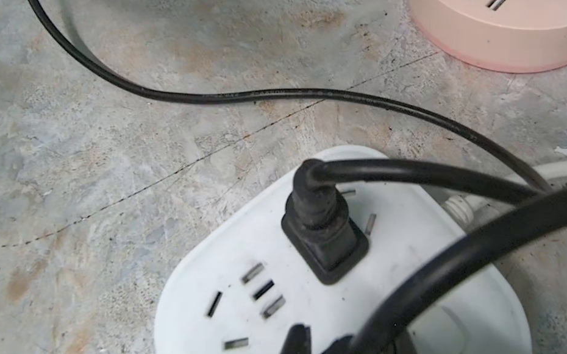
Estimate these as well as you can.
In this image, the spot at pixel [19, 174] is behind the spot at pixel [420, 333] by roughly 9.9 centimetres.
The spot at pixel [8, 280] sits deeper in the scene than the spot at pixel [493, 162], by 2.6 centimetres.
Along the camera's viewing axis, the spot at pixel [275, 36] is 22.6 centimetres out.
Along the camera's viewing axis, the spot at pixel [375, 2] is 22.3 centimetres out.
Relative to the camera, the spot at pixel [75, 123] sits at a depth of 22.7 centimetres.
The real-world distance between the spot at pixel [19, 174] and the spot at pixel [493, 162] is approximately 22.2 centimetres.
